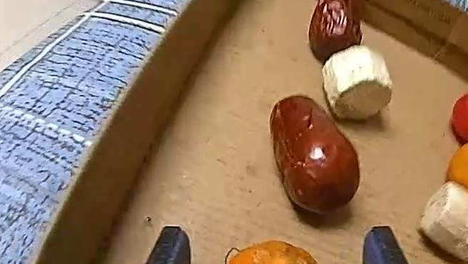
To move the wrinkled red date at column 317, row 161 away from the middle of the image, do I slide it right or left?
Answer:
right
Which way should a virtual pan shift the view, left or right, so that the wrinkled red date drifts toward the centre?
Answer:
right
